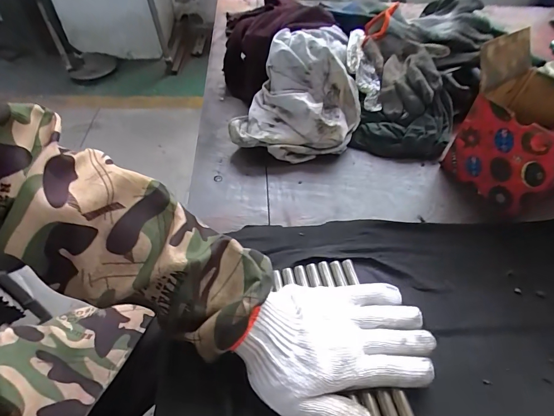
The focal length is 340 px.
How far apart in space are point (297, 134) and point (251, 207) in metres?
0.136

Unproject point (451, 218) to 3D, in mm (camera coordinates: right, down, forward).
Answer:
(224, 14, 442)

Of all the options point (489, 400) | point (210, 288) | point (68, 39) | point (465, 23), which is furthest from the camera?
point (68, 39)

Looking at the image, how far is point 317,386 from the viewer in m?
0.273

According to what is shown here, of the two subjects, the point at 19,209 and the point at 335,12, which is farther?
the point at 335,12

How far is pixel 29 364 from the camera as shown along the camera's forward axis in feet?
1.203

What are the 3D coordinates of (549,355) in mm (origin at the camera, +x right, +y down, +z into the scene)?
(273, 148, 344)

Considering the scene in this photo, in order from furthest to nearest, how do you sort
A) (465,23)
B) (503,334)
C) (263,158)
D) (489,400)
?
1. (465,23)
2. (263,158)
3. (503,334)
4. (489,400)

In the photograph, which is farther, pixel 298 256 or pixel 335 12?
pixel 335 12

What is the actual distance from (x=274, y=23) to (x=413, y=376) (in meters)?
0.558

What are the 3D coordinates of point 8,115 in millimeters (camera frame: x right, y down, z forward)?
(-176, -61, 226)

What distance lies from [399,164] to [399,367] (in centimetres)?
31.5

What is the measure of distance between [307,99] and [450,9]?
0.410 metres

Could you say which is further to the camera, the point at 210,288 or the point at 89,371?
the point at 89,371

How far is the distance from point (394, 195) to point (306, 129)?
0.157 m

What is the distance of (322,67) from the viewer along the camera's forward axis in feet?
1.729

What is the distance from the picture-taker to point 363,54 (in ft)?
2.001

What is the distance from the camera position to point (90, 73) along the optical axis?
1805 millimetres

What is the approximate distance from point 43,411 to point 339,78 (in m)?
0.544

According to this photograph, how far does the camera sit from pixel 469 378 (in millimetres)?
327

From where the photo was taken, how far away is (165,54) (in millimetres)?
1672

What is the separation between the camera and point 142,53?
5.627 feet

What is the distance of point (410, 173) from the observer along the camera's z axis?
513 millimetres
